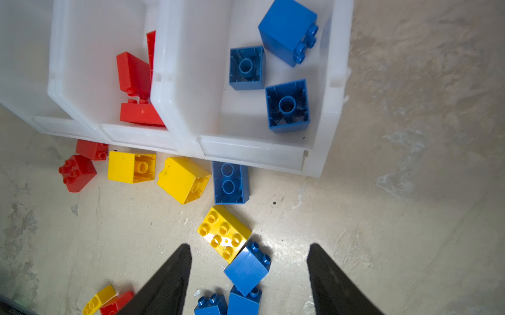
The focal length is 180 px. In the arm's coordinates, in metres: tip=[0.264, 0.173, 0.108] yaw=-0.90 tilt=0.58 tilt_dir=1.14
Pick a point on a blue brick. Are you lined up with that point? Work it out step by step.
Blue brick: at (248, 269)
Going straight down, the gripper lands at: (276, 212)
Gap right in the image ≈ -0.026 m
Gap up in the image ≈ -0.052 m
Image right, in the arm's axes = (cos(yaw), sin(yaw)) = (cos(-0.90), sin(-0.90)) = (0.622, -0.783)
Image up, in the arm's axes = (-sin(yaw), cos(yaw)) = (0.783, 0.622)
Move = gap right × image right + gap up × image up = -0.026 × (0.622, -0.783) + (-0.052) × (0.783, 0.622) = (-0.057, -0.012) m
New position = tip + move = (0.264, 0.173) + (-0.057, -0.012) = (0.207, 0.161) m
Distance to move = √((-0.057)² + (-0.012)²) = 0.058 m
Lined up (within 0.02 m)? 0.058 ≥ 0.02, so no
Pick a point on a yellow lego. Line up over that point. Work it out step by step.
Yellow lego: at (223, 231)
Going straight down, the gripper lands at: (276, 212)
Gap right in the image ≈ -0.051 m
Gap up in the image ≈ -0.018 m
Image right, in the arm's axes = (cos(yaw), sin(yaw)) = (cos(-0.90), sin(-0.90)) = (0.622, -0.783)
Image up, in the arm's axes = (-sin(yaw), cos(yaw)) = (0.783, 0.622)
Move = gap right × image right + gap up × image up = -0.051 × (0.622, -0.783) + (-0.018) × (0.783, 0.622) = (-0.046, 0.029) m
New position = tip + move = (0.264, 0.173) + (-0.046, 0.029) = (0.218, 0.202) m
Distance to move = √((-0.046)² + 0.029²) = 0.054 m
Lined up to begin with (within 0.02 m)? 0.054 ≥ 0.02, so no
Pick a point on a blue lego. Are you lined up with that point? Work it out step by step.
Blue lego: at (288, 27)
Going straight down, the gripper lands at: (276, 212)
Gap right in the image ≈ 0.017 m
Gap up in the image ≈ 0.155 m
Image right, in the arm's axes = (cos(yaw), sin(yaw)) = (cos(-0.90), sin(-0.90)) = (0.622, -0.783)
Image up, in the arm's axes = (-sin(yaw), cos(yaw)) = (0.783, 0.622)
Move = gap right × image right + gap up × image up = 0.017 × (0.622, -0.783) + 0.155 × (0.783, 0.622) = (0.132, 0.083) m
New position = tip + move = (0.264, 0.173) + (0.132, 0.083) = (0.396, 0.256) m
Distance to move = √(0.132² + 0.083²) = 0.156 m
Lined up (within 0.02 m)? 0.156 ≥ 0.02, so no
